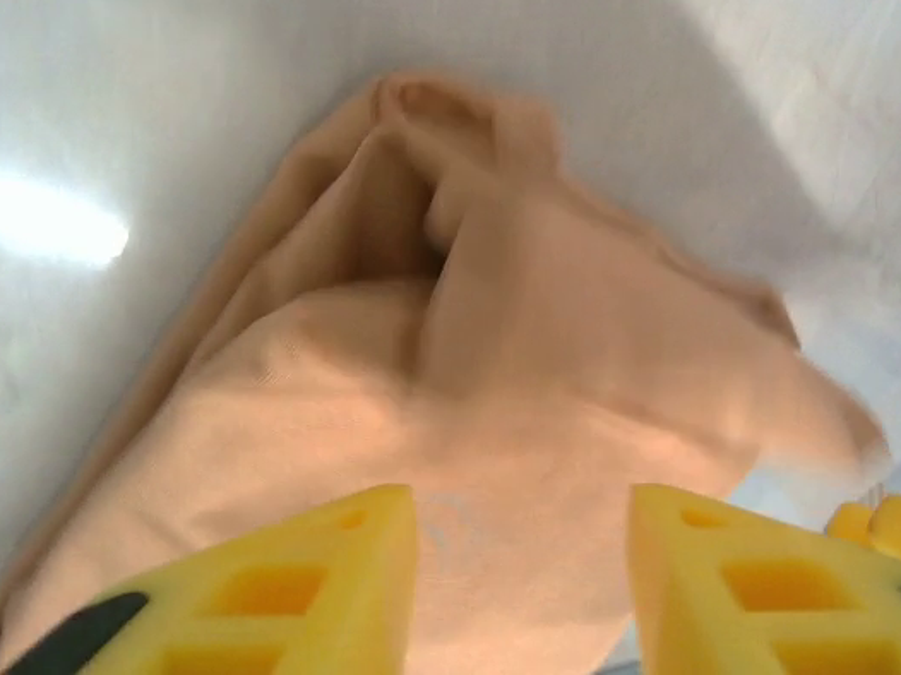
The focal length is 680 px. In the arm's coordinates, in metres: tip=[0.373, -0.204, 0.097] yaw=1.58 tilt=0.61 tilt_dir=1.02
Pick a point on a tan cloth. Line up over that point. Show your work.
Tan cloth: at (429, 316)
Spot straight below the gripper: (349, 247)
Error right in the image ≈ 0.010 m
Error up in the image ≈ -0.015 m
Image right, in the arm's axes = (cos(yaw), sin(yaw)) = (cos(1.58), sin(1.58)) = (-0.009, 1.000)
Image up, in the arm's axes = (-sin(yaw), cos(yaw)) = (-1.000, -0.009)
Move = error right × image right + error up × image up = 0.010 × (-0.009, 1.000) + (-0.015) × (-1.000, -0.009) = (0.015, 0.010) m
Goal = tip + move = (0.373, -0.204) + (0.015, 0.010) = (0.388, -0.194) m
Distance to move = √(0.015² + 0.010²) = 0.018 m
Already lined up (within 0.02 m)? 0.018 < 0.02, so yes
